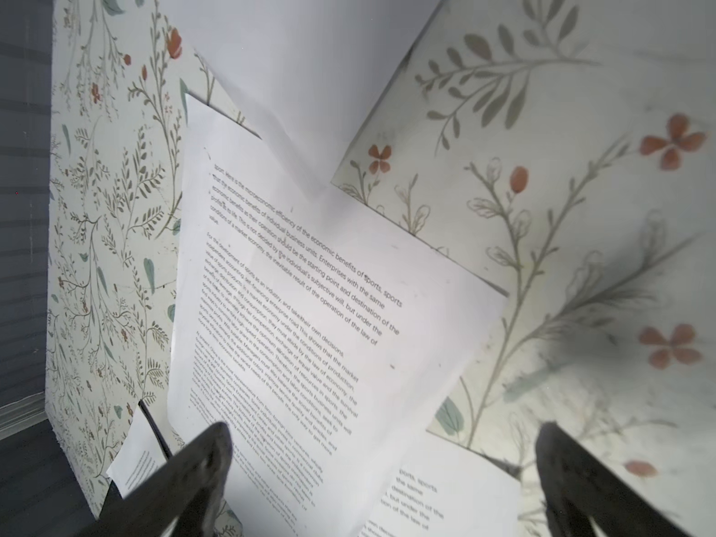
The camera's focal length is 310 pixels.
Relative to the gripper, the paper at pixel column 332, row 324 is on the left.
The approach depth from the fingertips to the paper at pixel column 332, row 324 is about 7.1 centimeters.
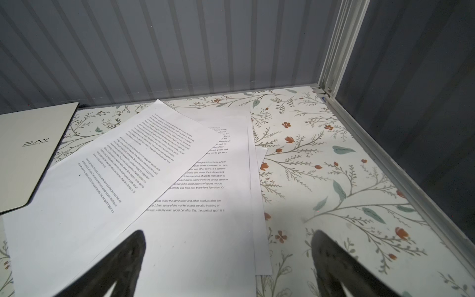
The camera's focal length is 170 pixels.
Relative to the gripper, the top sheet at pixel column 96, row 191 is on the left.
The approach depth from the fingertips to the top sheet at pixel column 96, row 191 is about 13.3 centimeters.
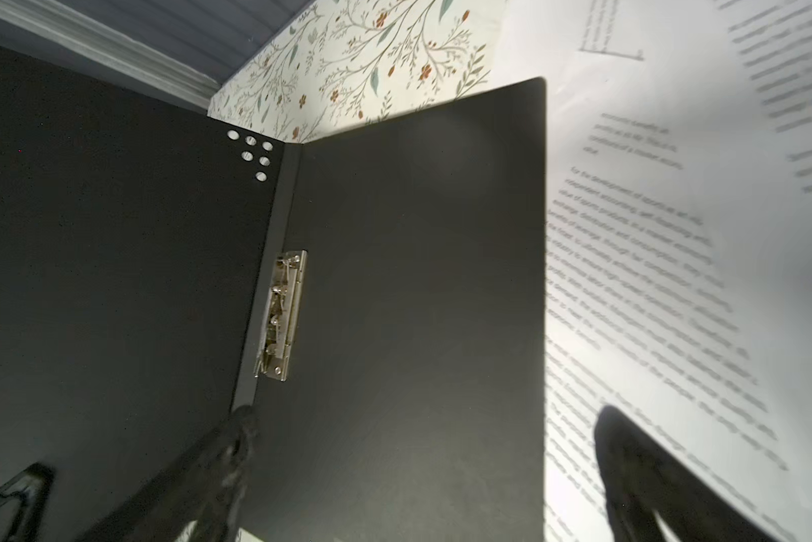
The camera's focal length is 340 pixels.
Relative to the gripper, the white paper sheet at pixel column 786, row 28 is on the right.
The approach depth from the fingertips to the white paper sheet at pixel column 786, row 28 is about 10.3 centimeters.
